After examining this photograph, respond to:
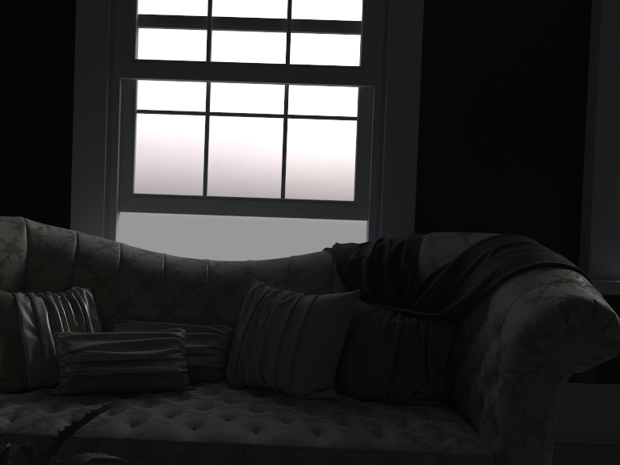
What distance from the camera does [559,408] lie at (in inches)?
158

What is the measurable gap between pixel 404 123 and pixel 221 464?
2186mm

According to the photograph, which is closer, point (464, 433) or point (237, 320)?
point (464, 433)

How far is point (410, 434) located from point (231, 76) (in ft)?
7.24

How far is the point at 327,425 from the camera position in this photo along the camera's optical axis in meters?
2.47

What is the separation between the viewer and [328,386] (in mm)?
2880

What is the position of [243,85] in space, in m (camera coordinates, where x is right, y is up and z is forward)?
(-0.37, 0.81, 3.92)

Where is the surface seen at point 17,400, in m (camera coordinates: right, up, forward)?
(-1.08, -0.62, 2.59)

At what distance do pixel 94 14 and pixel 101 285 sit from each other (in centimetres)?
152

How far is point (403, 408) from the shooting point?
2800 millimetres

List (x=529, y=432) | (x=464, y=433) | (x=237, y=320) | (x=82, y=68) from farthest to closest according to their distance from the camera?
(x=82, y=68) → (x=237, y=320) → (x=464, y=433) → (x=529, y=432)

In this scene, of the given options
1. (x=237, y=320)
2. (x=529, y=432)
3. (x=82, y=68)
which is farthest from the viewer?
(x=82, y=68)

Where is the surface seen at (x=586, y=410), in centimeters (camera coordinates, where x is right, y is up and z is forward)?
(152, -98, 401)

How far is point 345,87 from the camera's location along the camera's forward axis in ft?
12.9

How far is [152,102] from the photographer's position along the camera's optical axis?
3898 millimetres

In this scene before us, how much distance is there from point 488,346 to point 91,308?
1679 millimetres

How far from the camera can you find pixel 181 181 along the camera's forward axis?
154 inches

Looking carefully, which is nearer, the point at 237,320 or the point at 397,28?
the point at 237,320

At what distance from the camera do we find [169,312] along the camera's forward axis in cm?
322

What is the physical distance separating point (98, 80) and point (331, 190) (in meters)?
1.38

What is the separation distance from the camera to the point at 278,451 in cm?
232

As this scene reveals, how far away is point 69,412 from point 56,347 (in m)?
0.38

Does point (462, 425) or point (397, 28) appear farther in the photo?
point (397, 28)
